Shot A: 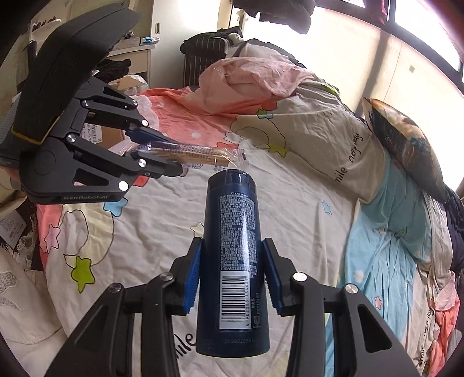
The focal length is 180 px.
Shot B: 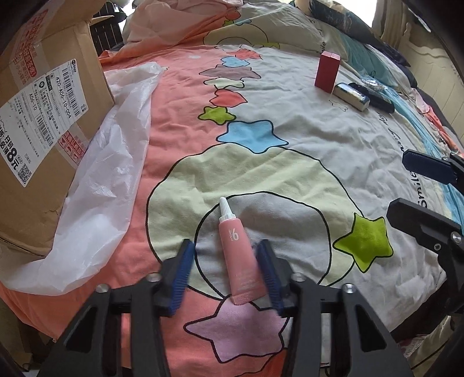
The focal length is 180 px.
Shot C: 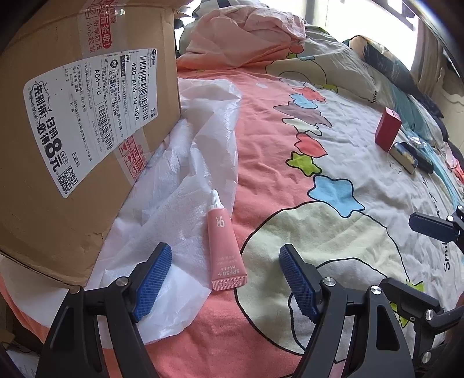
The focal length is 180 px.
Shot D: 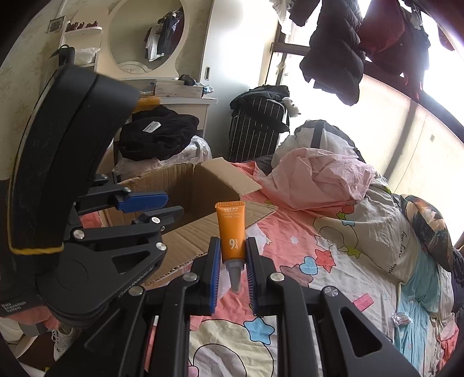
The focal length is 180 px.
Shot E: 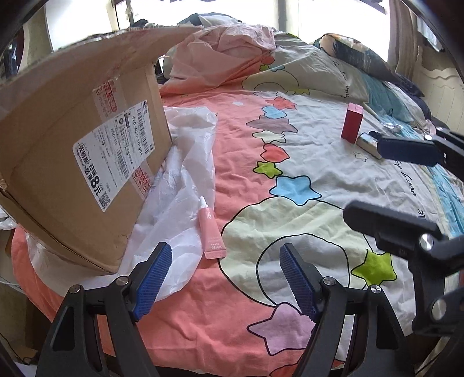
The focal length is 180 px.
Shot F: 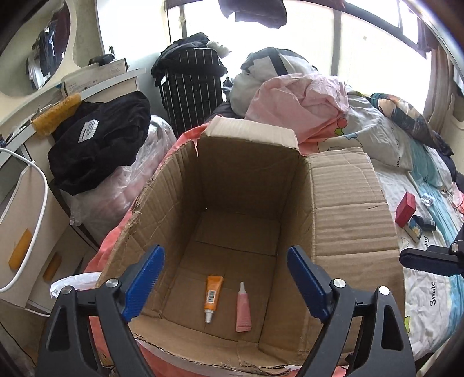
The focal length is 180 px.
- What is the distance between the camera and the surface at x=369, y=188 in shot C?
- 6.3 in
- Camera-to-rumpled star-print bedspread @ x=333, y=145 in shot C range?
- 7.9 in
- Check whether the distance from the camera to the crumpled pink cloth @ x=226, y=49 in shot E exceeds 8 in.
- Yes
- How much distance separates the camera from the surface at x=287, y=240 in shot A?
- 11.4 in
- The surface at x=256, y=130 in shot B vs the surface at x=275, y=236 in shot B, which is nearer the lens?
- The surface at x=275, y=236 in shot B
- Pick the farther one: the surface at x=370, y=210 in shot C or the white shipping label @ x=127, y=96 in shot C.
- The surface at x=370, y=210 in shot C
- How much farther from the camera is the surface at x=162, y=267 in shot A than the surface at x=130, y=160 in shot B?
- 3.3 in
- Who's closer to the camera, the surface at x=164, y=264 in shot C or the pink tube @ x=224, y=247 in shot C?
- The surface at x=164, y=264 in shot C
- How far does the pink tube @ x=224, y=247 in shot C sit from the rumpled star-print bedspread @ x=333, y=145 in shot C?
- 7.8 in
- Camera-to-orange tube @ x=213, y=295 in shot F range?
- 9.1 in
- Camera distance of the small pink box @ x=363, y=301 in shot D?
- 10.6 in
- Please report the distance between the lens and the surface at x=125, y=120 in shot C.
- 4.6 in
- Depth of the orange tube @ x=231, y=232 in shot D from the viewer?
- 4.7 in
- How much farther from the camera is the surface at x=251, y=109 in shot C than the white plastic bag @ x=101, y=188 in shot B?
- 4.4 in
